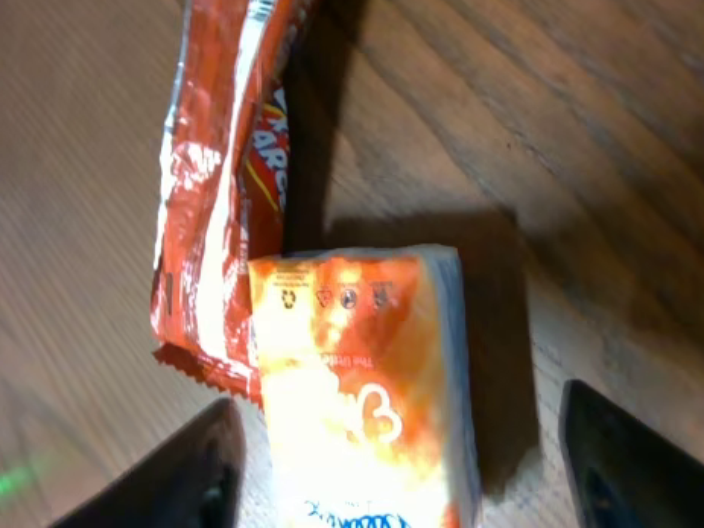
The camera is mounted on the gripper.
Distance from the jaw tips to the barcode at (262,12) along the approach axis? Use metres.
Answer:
Around 0.056 metres to go.
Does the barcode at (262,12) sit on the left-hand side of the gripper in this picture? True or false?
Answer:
true
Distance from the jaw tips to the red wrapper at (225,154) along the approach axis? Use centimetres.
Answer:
5.3 centimetres ahead.
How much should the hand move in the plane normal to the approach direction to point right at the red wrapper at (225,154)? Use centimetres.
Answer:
The gripper should go 4.2 centimetres to the left and 4.1 centimetres up.
